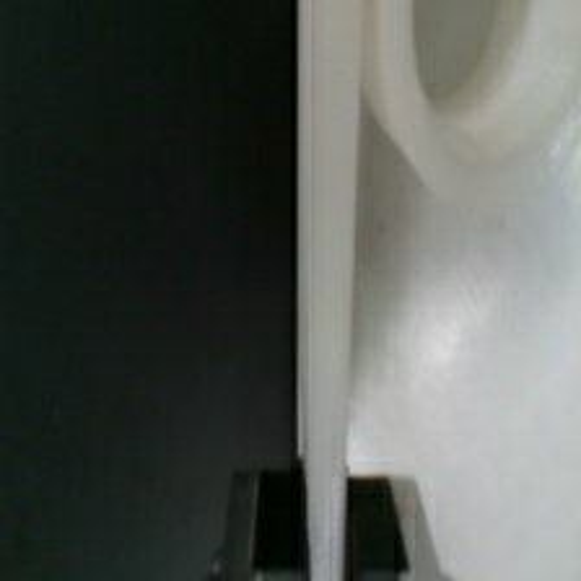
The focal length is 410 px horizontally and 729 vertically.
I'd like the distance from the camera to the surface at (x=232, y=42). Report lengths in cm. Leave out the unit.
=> 8.8
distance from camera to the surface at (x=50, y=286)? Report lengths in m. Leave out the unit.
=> 0.099
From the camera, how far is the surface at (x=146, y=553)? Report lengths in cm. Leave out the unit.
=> 11.5
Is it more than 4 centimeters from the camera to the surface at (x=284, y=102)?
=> yes
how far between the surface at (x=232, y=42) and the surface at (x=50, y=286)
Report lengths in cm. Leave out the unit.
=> 5.5
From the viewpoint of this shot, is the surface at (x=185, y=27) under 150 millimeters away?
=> yes
